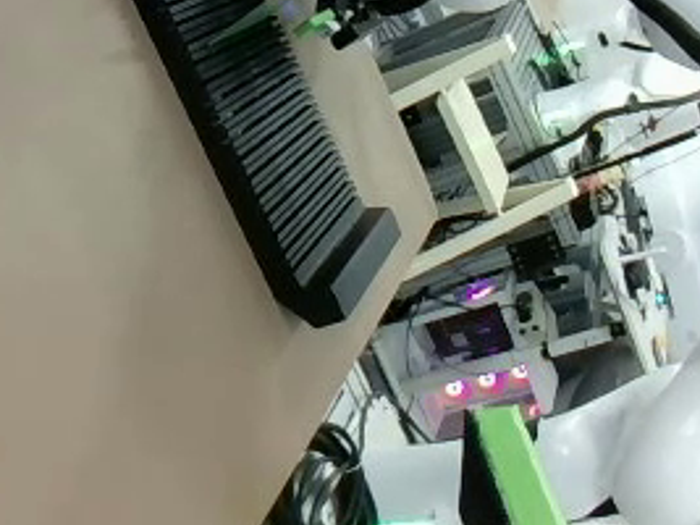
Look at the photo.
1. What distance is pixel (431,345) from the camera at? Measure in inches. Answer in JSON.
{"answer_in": 105.9}
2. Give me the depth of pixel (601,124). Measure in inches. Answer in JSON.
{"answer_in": 100.7}
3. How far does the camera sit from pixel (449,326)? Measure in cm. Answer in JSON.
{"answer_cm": 265.5}
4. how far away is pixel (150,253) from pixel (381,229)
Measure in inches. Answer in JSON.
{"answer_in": 13.1}
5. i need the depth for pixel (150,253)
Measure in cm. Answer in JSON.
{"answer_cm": 60.7}
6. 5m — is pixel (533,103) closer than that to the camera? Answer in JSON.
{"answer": true}
